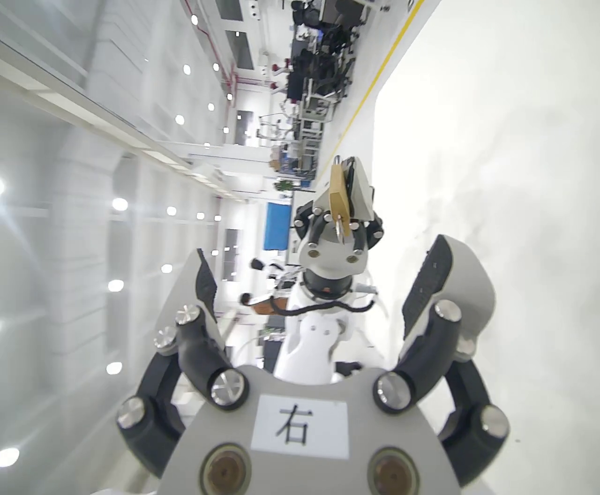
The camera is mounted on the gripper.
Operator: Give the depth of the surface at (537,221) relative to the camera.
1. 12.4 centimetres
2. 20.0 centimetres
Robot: 2. 20.0 centimetres
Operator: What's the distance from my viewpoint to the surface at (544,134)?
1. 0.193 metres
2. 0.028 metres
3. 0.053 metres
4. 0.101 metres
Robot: 1. 0.193 metres
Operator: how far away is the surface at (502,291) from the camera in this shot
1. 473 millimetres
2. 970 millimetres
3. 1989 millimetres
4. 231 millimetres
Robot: 4. 231 millimetres
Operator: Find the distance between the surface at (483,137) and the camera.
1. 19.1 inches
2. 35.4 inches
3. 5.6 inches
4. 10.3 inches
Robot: 4. 10.3 inches
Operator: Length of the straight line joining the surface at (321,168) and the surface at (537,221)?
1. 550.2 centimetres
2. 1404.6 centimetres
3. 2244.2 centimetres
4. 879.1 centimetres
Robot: 1. 550.2 centimetres
